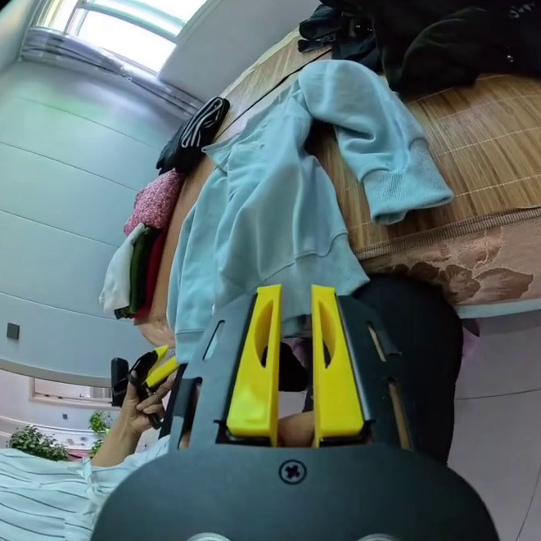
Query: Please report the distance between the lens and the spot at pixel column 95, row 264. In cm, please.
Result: 171.6 centimeters
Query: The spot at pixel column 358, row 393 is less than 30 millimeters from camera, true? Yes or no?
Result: No
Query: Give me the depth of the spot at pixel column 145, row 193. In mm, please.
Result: 1232 millimeters
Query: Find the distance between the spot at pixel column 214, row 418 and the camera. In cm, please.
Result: 5.9 centimeters
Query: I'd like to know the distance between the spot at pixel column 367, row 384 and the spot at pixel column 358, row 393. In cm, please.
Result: 0.4 centimeters
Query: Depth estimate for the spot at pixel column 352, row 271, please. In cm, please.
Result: 30.3 centimeters
